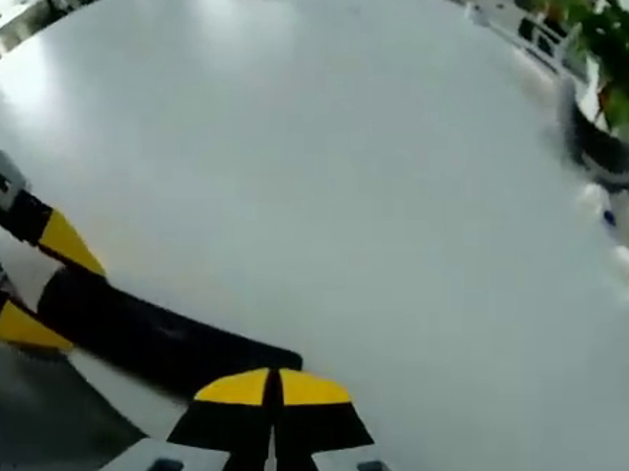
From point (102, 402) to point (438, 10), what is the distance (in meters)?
0.86

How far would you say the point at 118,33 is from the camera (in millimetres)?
323

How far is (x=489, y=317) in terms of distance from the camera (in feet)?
0.54

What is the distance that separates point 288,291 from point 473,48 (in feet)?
1.76

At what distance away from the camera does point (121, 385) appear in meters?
0.11

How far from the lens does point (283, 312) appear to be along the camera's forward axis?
15.0cm

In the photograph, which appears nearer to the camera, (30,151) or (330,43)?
(30,151)

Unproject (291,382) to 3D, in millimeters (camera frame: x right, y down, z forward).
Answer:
(-6, 48, 89)

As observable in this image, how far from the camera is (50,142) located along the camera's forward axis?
0.19m

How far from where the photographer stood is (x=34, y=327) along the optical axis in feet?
0.32

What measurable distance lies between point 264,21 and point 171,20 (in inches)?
6.21

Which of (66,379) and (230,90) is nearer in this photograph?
(66,379)

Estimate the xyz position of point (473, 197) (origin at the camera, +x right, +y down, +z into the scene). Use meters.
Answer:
(0.125, -0.028, 0.211)

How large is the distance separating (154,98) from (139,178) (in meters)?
0.10

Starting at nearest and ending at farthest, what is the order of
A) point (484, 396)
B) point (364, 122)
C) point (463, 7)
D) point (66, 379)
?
point (66, 379) → point (484, 396) → point (364, 122) → point (463, 7)

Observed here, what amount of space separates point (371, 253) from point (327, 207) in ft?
0.13

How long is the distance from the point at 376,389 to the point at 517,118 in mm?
358

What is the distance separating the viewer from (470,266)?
18.0 centimetres

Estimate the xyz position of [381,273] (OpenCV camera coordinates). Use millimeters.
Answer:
(39, 22, 169)

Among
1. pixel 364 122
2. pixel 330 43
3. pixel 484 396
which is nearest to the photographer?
pixel 484 396

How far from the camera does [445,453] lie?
0.391 feet

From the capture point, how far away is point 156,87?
0.24 meters

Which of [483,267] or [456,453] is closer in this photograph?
[456,453]
